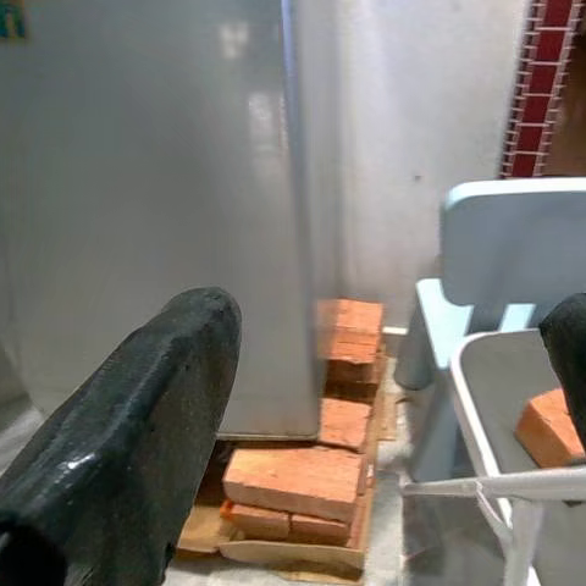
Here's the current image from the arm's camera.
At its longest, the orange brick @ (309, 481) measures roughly 8.0 inches.
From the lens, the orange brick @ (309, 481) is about 29.2 inches away.
